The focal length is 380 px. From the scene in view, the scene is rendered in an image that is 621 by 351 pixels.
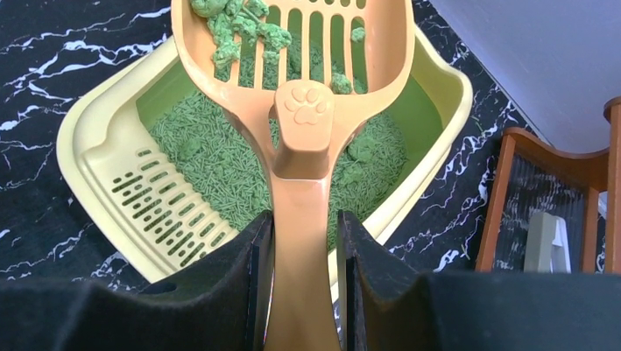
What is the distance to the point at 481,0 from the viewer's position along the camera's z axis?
60.0 centimetres

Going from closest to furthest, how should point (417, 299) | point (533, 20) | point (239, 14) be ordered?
point (417, 299) → point (239, 14) → point (533, 20)

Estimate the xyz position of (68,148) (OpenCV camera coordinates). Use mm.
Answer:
(-194, -22, 310)

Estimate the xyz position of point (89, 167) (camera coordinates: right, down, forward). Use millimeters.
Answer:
(-173, -6, 303)

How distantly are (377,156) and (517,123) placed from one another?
30.0cm

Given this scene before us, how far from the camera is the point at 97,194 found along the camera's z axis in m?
0.303

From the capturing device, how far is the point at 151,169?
32.3 cm

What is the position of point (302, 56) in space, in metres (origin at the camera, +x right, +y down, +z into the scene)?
(-0.004, -0.056, 0.179)

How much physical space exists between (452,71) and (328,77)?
0.255 metres

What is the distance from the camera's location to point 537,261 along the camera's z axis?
1.583ft

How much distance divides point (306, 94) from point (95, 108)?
257 millimetres

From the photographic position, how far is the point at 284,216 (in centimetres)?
12.8

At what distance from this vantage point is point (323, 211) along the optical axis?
129 mm

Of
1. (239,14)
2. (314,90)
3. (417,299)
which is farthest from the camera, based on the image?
(239,14)

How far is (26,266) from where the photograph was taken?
13.71 inches

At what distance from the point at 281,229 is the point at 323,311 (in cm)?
2.9

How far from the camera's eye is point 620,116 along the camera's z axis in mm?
435

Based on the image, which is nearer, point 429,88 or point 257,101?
point 257,101

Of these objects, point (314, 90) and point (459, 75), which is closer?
point (314, 90)

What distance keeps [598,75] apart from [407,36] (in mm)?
531

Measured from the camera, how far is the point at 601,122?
56.0cm
